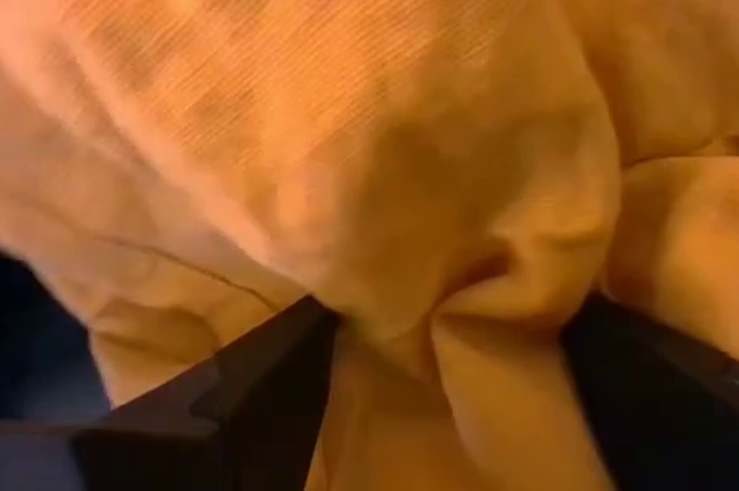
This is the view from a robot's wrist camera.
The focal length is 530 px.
How far off is the towel seen at (x=448, y=312) from the hand's fingertips? Measure in mm. Digits only. 19
